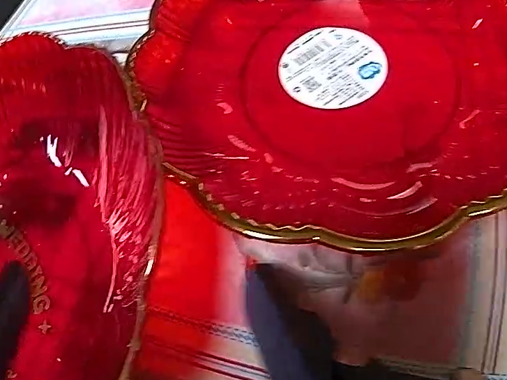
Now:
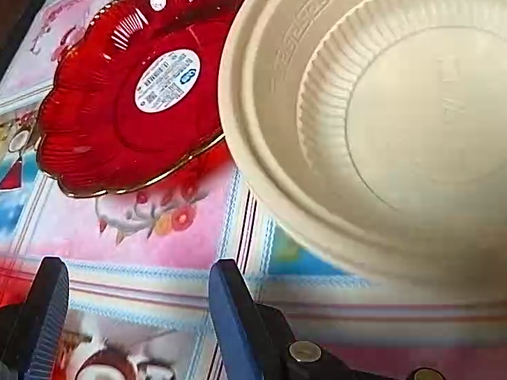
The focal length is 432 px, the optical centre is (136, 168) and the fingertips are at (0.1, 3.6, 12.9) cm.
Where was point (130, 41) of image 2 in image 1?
out of view
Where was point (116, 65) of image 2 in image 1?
[245, 22]
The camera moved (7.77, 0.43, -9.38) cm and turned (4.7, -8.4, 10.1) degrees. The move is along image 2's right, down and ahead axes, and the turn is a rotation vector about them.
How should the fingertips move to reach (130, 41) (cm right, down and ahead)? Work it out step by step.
In image 1: out of view, so can't triangulate
Estimated depth ≈ 25.9 cm
Right of the camera ≈ -0.4 cm
Down from the camera ≈ -7.9 cm
From the fingertips = (right, down, depth) − fingertips = (-0.4, -7.9, 25.9) − (0.1, 3.6, 12.9) = (-0.5, -11.5, 13.0) cm
Would closing now pinch that exact spot? no
